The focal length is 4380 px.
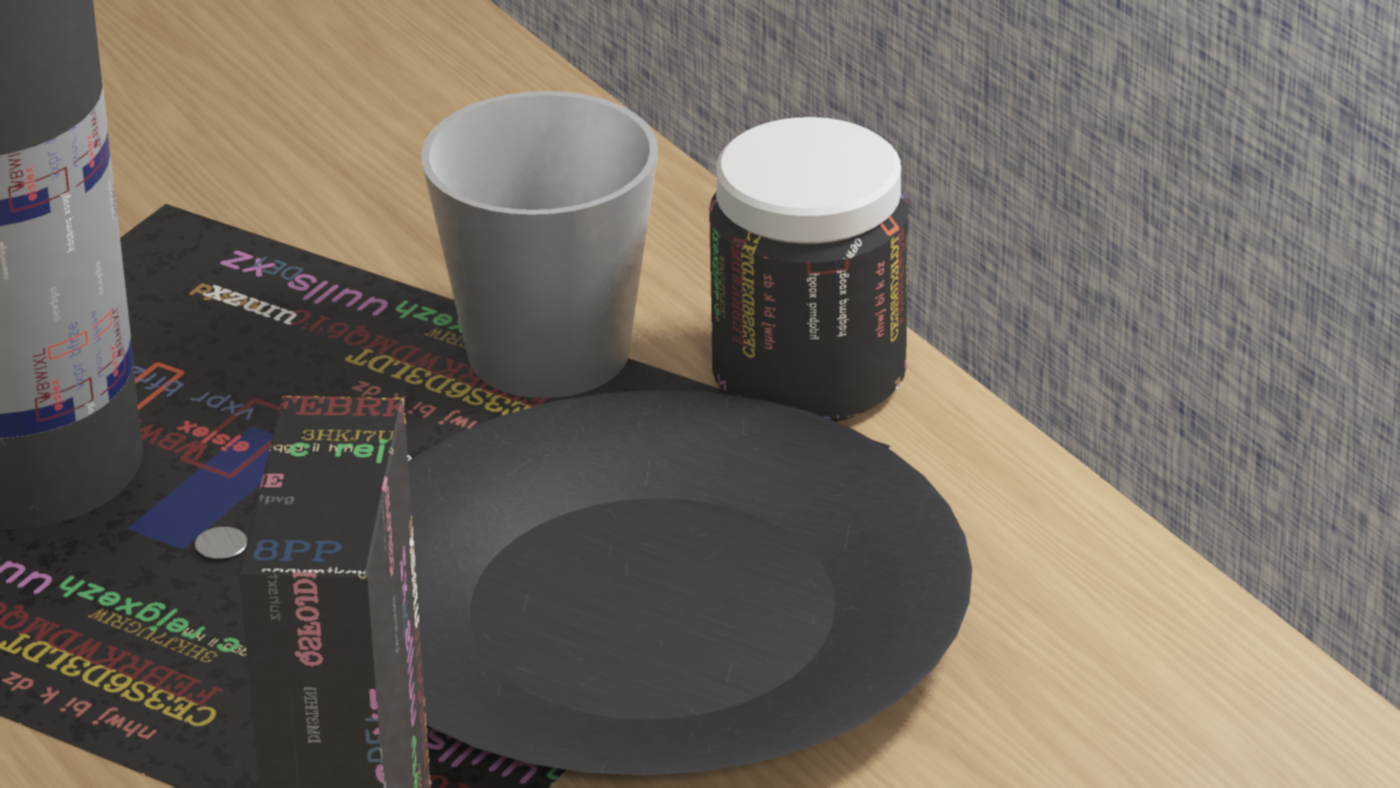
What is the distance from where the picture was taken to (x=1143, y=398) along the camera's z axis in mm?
2067

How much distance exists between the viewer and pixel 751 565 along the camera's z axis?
1535 mm

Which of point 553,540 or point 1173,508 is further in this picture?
point 1173,508

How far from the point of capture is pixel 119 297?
5.101 feet

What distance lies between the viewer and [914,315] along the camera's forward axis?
2.23 metres

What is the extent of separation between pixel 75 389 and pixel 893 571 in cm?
29.6

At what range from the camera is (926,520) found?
153.3 cm

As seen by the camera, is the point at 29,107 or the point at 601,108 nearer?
the point at 29,107

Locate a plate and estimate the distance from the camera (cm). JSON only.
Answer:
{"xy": [674, 581], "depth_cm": 152.8}

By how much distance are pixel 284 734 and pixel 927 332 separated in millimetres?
960

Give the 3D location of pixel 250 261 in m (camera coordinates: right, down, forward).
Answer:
(-0.176, -0.052, 1.712)

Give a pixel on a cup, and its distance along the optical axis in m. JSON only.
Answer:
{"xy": [547, 264], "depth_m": 1.585}

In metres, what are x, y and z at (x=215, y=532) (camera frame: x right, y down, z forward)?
(-0.173, 0.049, 1.560)

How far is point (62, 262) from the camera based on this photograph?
1.52 metres

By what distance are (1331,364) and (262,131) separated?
1.594 feet

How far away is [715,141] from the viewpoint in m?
2.35

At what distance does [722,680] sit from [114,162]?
0.43 m

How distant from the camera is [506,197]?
1652mm

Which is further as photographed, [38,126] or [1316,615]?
[1316,615]
